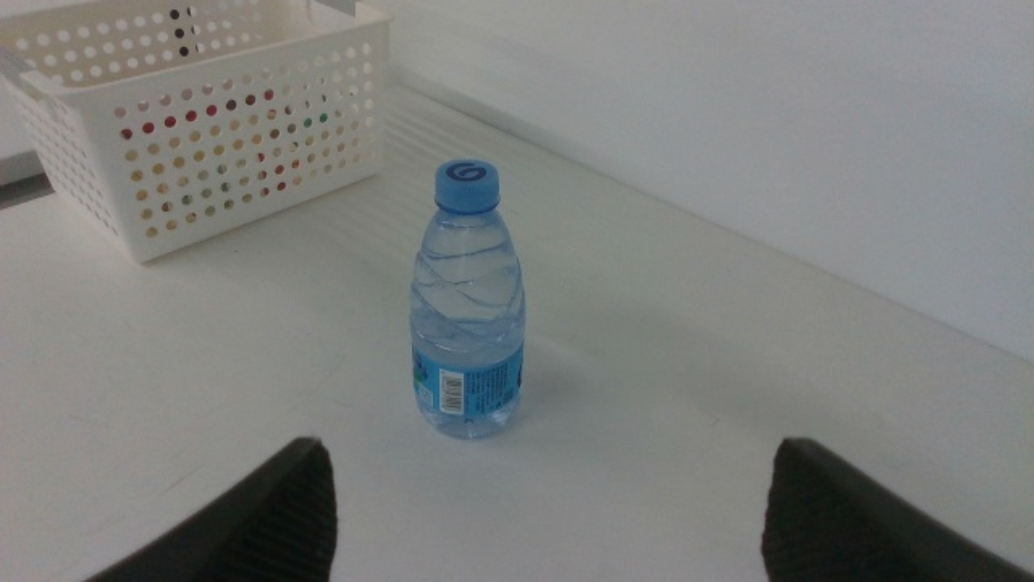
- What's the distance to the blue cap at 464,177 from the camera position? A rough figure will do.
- ~35 centimeters
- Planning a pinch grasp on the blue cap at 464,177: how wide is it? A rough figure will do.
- ~3 centimeters
